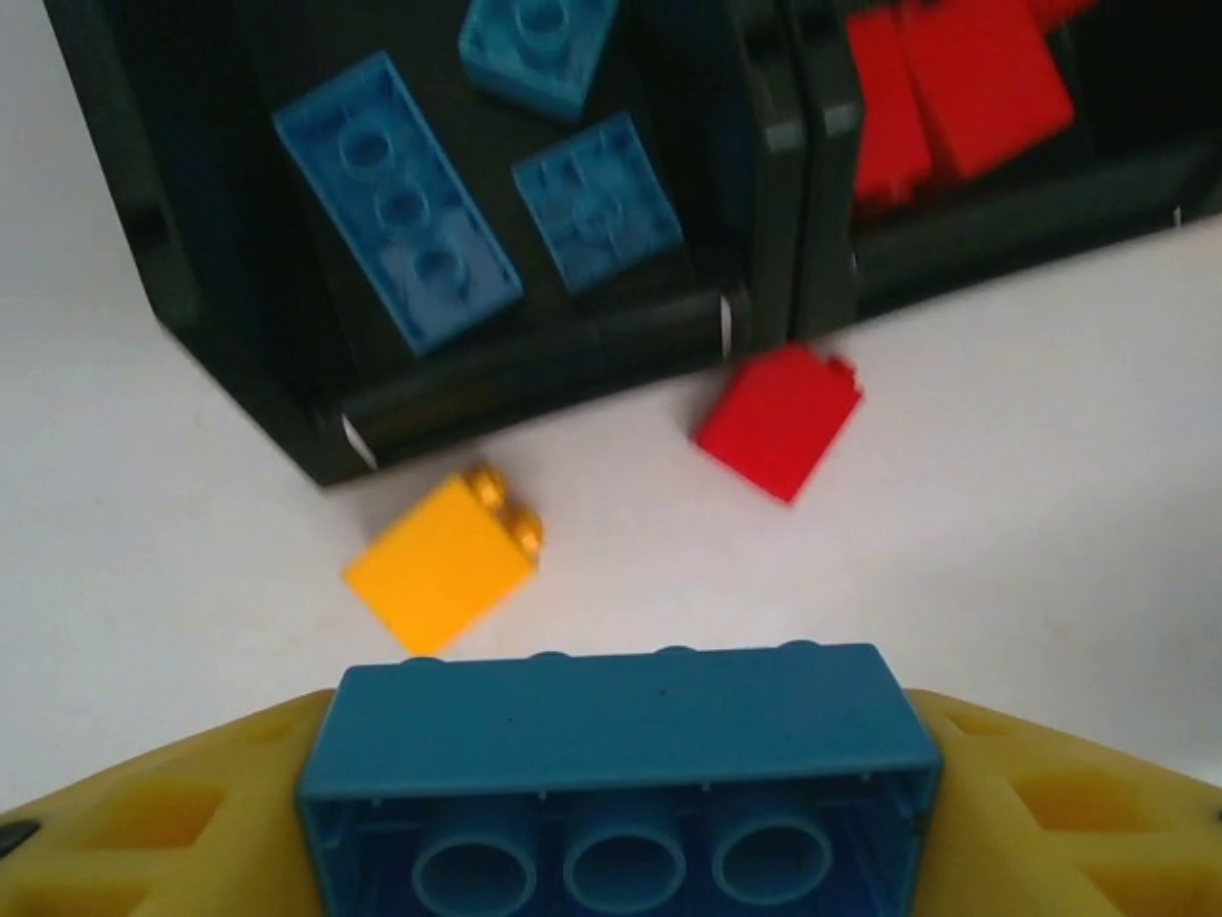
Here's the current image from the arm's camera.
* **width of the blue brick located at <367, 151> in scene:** 0.031 m
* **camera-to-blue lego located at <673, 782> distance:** 0.071 m
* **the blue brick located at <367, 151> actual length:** 0.065 m
